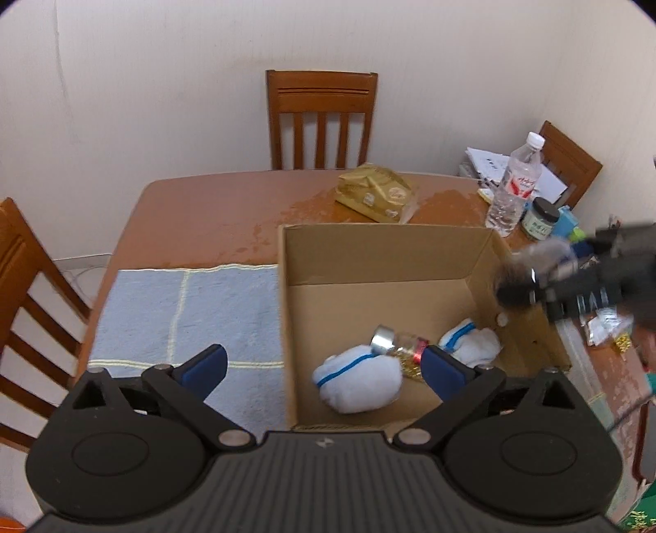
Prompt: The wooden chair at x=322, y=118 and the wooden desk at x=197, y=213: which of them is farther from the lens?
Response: the wooden chair

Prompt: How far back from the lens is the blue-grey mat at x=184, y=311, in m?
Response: 0.355 metres

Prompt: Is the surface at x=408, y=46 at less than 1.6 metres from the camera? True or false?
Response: true

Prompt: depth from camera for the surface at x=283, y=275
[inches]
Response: 10.7 inches

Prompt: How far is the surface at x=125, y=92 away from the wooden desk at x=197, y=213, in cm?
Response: 75.5 centimetres

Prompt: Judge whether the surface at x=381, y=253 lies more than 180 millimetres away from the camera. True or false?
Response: true

